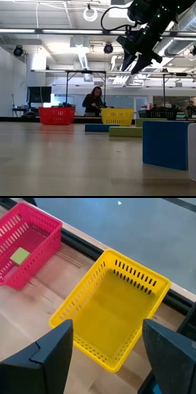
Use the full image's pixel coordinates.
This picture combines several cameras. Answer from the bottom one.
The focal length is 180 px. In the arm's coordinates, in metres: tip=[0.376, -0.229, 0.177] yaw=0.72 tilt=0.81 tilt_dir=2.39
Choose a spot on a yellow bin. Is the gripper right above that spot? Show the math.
Yellow bin: at (110, 315)
Where the gripper would land: (111, 358)
Offset right in the picture ≈ 0.001 m
Offset up in the picture ≈ 0.070 m
Picture right, in the arm's axes = (cos(yaw), sin(yaw)) = (cos(0.72), sin(0.72)) = (0.752, 0.659)
Picture up, in the arm's axes = (-sin(yaw), cos(yaw)) = (-0.659, 0.752)
Move = offset right × picture right + offset up × picture up = 0.001 × (0.752, 0.659) + 0.070 × (-0.659, 0.752) = (-0.045, 0.053) m
New position = tip + move = (0.376, -0.229) + (-0.045, 0.053) = (0.331, -0.176) m
Distance to move = √((-0.045)² + 0.053²) = 0.070 m
Lined up (within 0.02 m)? 0.070 ≥ 0.02, so no
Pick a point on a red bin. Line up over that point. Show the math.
Red bin: at (13, 248)
Where the gripper would land: (111, 358)
Offset right in the picture ≈ -0.191 m
Offset up in the picture ≈ 0.216 m
Picture right, in the arm's axes = (cos(yaw), sin(yaw)) = (cos(0.72), sin(0.72)) = (0.752, 0.659)
Picture up, in the arm's axes = (-sin(yaw), cos(yaw)) = (-0.659, 0.752)
Move = offset right × picture right + offset up × picture up = -0.191 × (0.752, 0.659) + 0.216 × (-0.659, 0.752) = (-0.286, 0.037) m
New position = tip + move = (0.376, -0.229) + (-0.286, 0.037) = (0.090, -0.192) m
Distance to move = √((-0.286)² + 0.037²) = 0.288 m
Already lined up (within 0.02 m)? 0.288 ≥ 0.02, so no
